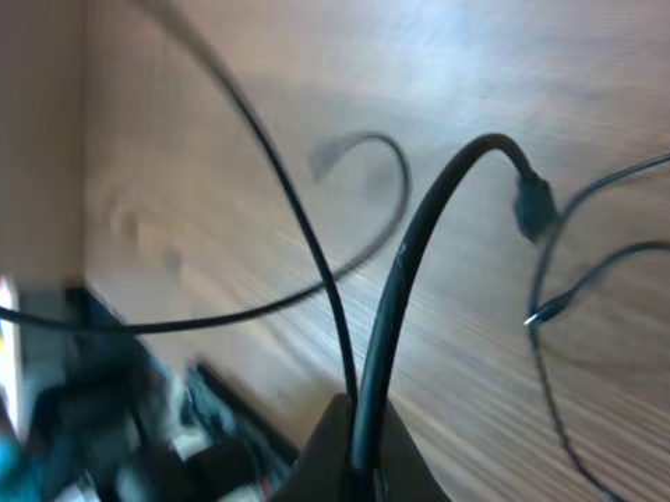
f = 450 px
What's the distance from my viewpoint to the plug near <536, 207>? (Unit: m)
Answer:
0.283 m
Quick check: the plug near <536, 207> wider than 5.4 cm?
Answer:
no
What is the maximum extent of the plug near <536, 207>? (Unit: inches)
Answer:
1.5 in
